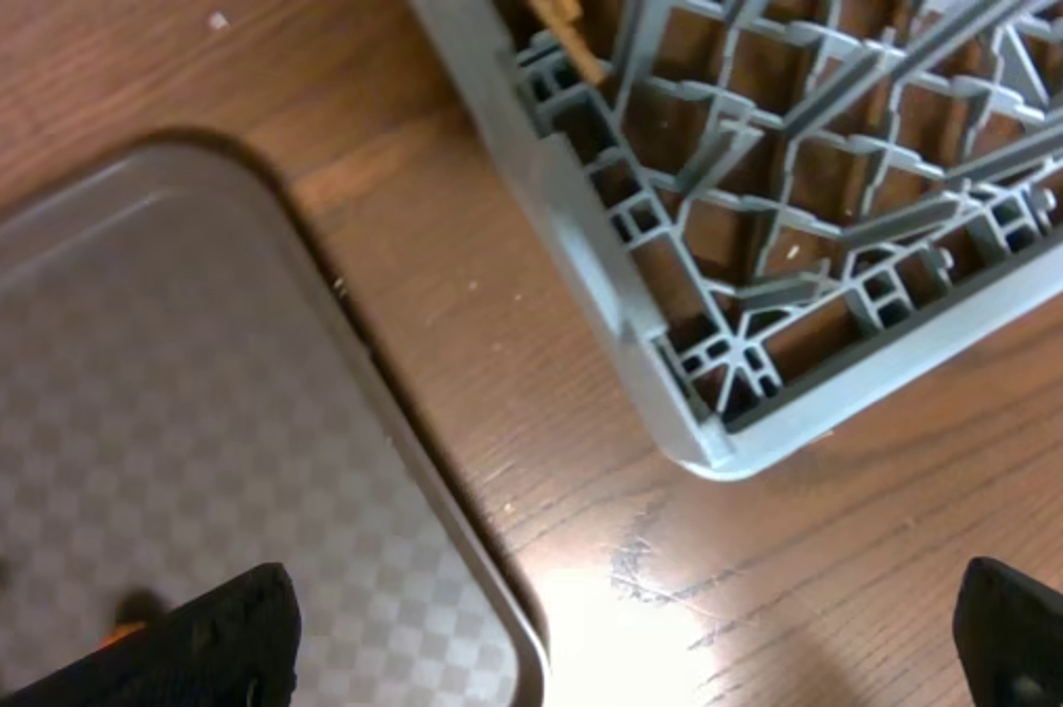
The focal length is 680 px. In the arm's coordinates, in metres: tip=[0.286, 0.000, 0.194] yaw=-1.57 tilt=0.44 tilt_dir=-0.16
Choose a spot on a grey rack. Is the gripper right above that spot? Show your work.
Grey rack: pixel (716, 385)
Where the gripper would land: (578, 455)
Offset right in the image ≈ 0.059 m
Offset up in the image ≈ 0.032 m
Image right, in the arm's axes = (cos(yaw), sin(yaw)) = (cos(-1.57), sin(-1.57)) = (0.001, -1.000)
Image up, in the arm's axes = (-sin(yaw), cos(yaw)) = (1.000, 0.001)
Move = offset right * image right + offset up * image up = 0.059 * (0.001, -1.000) + 0.032 * (1.000, 0.001) = (0.032, -0.059) m
Target = tip + move = (0.286, 0.000) + (0.032, -0.059) = (0.318, -0.059) m
Distance to move = sqrt(0.032^2 + (-0.059)^2) = 0.067 m
Lined up (within 0.02 m)? 0.067 >= 0.02, so no
